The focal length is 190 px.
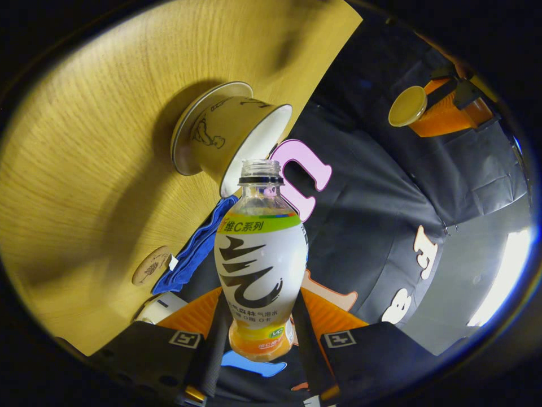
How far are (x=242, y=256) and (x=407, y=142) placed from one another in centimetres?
104.9

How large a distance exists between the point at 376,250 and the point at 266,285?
2.678 feet

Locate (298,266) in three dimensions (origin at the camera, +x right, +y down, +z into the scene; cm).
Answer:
(1.7, 4.3, 10.3)

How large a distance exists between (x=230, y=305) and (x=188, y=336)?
48 millimetres

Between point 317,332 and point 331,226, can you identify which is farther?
point 331,226

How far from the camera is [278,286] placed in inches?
3.76

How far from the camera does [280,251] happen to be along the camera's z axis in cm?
9.7

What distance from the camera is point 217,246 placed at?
0.103 meters

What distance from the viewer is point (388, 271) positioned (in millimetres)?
691

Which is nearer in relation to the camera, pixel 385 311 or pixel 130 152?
pixel 130 152

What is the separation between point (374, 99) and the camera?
0.630 metres

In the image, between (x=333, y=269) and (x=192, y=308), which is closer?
(x=192, y=308)

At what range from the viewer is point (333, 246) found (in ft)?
2.280

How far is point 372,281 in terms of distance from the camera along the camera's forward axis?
0.666 meters

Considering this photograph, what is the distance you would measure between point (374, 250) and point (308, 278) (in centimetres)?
35.4

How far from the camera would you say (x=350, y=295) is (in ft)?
2.040

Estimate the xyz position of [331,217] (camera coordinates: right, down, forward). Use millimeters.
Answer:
(261, 66, 741)

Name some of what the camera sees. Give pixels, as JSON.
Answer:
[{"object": "lid", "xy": [408, 105]}, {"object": "teacup", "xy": [223, 141]}, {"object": "round coaster", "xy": [151, 265]}, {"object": "towel", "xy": [195, 248]}, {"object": "table", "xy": [88, 141]}]
